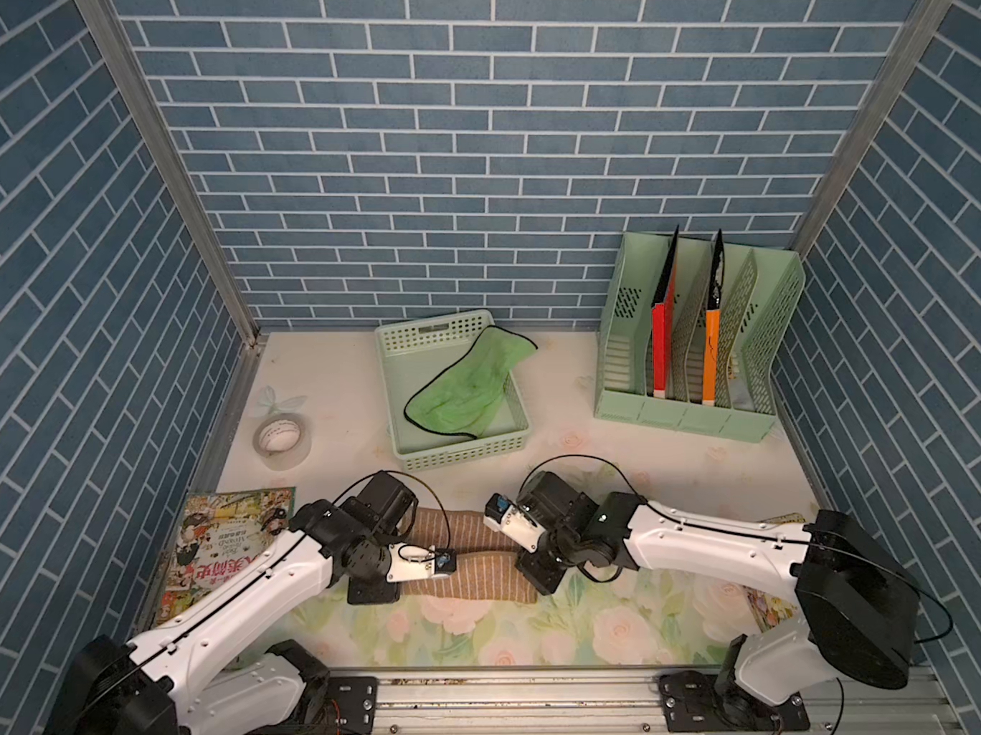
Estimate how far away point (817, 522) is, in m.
0.483
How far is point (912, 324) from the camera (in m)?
0.813
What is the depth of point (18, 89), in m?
0.638
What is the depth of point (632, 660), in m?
0.794
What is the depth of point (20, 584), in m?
0.640
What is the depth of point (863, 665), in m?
0.448
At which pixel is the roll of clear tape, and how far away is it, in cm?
(280, 441), 102.5 cm
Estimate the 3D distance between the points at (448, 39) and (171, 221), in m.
0.592
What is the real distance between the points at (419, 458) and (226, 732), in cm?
49.2
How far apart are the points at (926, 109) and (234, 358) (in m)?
1.367
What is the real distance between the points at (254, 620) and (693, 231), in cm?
100.8
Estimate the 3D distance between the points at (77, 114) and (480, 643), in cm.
97.1
